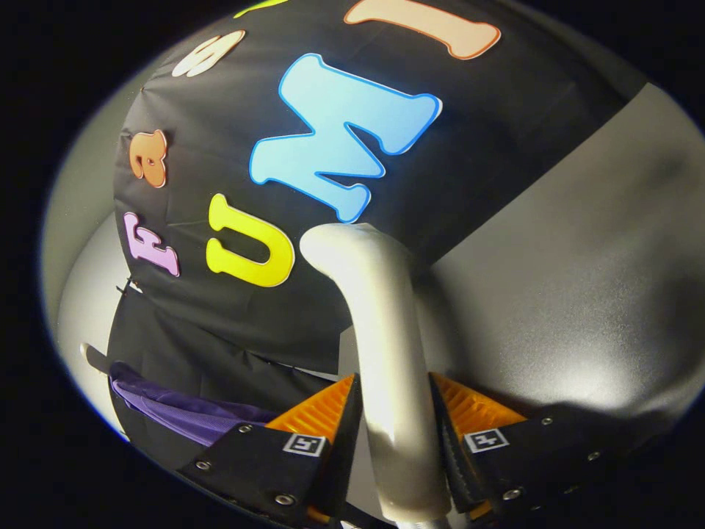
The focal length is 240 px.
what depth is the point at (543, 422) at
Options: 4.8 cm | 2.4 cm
4.8 cm
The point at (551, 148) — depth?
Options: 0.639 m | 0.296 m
0.296 m
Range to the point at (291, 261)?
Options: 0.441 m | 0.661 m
0.661 m
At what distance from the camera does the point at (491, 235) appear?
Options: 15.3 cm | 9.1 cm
15.3 cm
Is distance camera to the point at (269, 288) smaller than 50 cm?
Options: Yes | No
No
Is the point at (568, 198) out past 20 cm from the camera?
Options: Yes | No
No
